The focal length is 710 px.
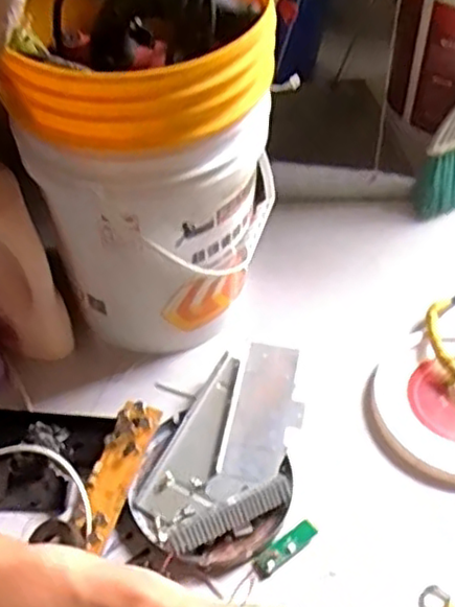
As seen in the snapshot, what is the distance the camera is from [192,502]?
0.852m

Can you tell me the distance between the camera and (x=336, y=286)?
3.488ft

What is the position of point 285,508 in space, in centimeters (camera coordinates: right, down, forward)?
(6.8, 24.4, 85.0)

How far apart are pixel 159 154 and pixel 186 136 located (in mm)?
33

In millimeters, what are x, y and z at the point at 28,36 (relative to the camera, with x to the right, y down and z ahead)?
(-195, -263, 694)

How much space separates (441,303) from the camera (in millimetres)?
1052

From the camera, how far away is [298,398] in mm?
925

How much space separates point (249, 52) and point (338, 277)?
17.48 inches

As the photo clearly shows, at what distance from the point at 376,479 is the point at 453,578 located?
0.138 m

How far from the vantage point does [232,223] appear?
88.5cm

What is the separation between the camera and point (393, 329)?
1.019 meters

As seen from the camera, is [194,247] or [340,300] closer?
[194,247]

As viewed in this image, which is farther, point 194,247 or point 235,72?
point 194,247

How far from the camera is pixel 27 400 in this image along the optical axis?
38.24 inches

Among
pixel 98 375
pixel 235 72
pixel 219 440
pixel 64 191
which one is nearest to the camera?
pixel 235 72

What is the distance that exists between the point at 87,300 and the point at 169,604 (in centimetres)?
73.7

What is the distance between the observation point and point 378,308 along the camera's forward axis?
40.97 inches

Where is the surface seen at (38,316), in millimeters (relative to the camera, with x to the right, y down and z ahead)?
(-258, 17, 960)

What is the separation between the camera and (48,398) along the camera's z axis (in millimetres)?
983

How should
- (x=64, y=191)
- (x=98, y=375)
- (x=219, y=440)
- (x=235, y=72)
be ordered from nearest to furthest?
1. (x=235, y=72)
2. (x=64, y=191)
3. (x=219, y=440)
4. (x=98, y=375)

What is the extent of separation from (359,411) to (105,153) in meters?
0.466

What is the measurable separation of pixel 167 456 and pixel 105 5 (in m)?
0.531
